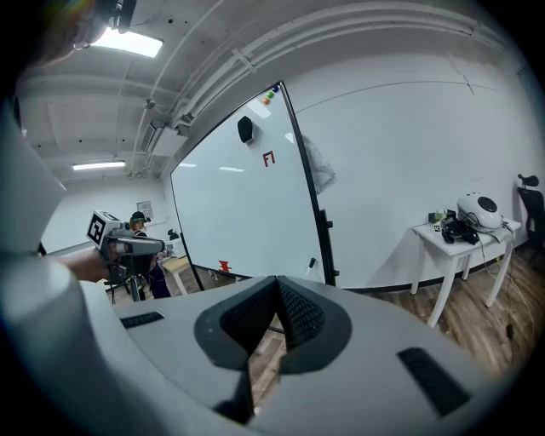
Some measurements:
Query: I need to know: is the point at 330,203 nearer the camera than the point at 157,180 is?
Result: Yep
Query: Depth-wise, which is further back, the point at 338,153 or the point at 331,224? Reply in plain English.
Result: It's the point at 338,153.
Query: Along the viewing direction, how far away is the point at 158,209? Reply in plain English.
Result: Around 141.3 inches.
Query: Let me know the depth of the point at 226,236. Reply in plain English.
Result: Close to 28.5 inches.
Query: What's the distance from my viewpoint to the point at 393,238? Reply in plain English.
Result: About 38.0 inches from the camera.
